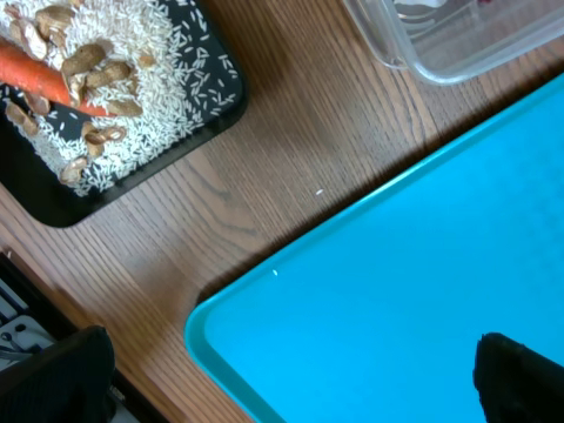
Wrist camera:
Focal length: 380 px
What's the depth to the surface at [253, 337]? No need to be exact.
14 inches.

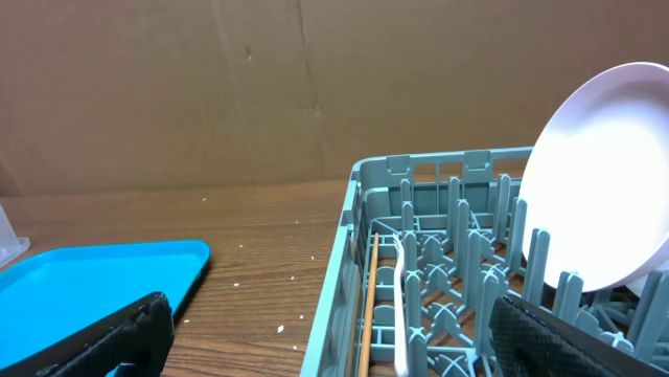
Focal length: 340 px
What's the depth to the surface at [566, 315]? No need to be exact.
9 inches.

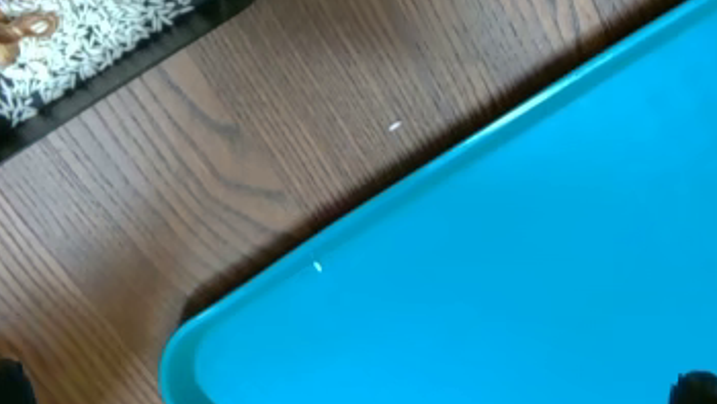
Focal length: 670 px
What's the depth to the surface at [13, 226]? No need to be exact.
13 inches.

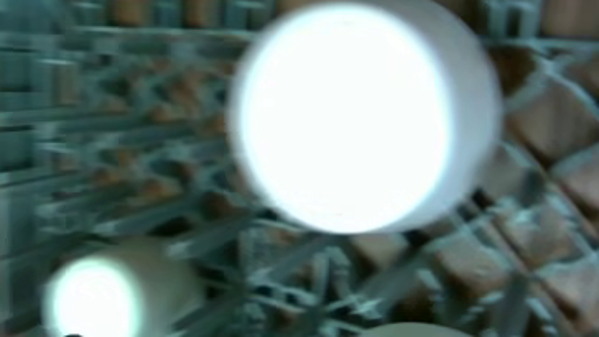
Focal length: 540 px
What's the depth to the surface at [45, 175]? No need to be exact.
17 inches.

